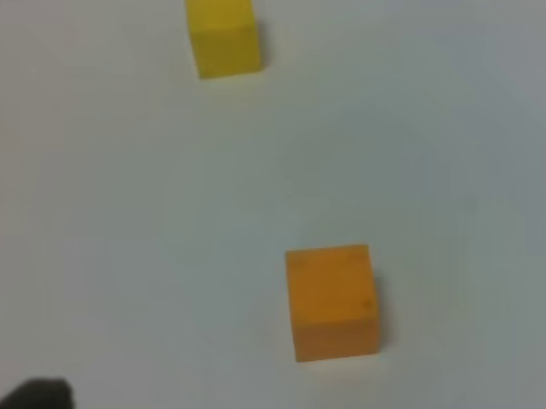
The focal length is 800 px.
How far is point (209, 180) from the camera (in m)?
0.449
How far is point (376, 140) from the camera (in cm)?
46.6
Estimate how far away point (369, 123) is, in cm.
47.5
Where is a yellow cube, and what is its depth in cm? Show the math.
Location: (224, 28)
Edge pixels: (189, 35), (257, 26)
Apparent span = sqrt((257 - 189)**2 + (35 - 26)**2) = 69 px
True span ~ 4.0 cm
Depth = focal length * true span / apparent span = 800 * 4.0 / 69 = 46.4 cm
